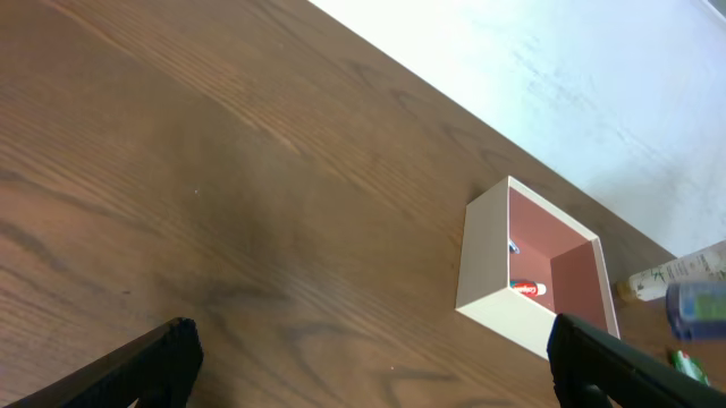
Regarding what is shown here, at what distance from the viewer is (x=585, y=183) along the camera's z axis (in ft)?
2.63

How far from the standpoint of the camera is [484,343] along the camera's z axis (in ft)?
1.55

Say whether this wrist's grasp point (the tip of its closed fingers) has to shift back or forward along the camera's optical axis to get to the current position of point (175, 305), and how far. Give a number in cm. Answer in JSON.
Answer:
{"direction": "forward", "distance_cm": 22.9}

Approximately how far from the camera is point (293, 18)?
62.0 centimetres

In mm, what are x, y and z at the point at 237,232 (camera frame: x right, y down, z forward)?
(-134, 29, 385)

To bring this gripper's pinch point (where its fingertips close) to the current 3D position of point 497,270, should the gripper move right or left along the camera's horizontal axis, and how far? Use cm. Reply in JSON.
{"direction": "right", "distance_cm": 15.9}

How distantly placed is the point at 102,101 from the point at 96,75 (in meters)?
0.04

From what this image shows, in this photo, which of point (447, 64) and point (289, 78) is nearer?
point (289, 78)

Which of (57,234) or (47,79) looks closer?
(57,234)

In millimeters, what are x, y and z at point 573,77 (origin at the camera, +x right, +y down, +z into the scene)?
(372, -228, 655)

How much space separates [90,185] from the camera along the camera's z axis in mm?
338

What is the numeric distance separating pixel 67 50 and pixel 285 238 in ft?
1.01

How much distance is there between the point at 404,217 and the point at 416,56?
13.83 inches

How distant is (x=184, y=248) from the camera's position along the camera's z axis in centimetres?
35.1

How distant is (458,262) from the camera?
52.4cm

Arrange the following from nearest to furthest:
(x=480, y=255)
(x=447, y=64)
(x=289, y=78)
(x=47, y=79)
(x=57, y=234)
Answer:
(x=57, y=234), (x=47, y=79), (x=480, y=255), (x=289, y=78), (x=447, y=64)

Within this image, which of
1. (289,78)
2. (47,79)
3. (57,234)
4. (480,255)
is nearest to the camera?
(57,234)

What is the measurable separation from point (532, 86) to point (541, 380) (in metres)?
0.50

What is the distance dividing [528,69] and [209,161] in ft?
1.87

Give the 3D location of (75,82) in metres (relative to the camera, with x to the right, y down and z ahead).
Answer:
(-0.302, -0.128, 0.379)

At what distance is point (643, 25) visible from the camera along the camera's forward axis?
0.58 meters

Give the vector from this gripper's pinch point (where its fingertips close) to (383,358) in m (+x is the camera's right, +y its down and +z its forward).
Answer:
(0.021, 0.132, 0.301)

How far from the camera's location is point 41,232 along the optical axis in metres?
0.30

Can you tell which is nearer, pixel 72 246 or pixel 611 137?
pixel 72 246

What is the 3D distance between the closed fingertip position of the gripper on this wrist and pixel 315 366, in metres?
0.29

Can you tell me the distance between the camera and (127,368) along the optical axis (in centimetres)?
6.8

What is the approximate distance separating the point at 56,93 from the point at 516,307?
0.55 metres
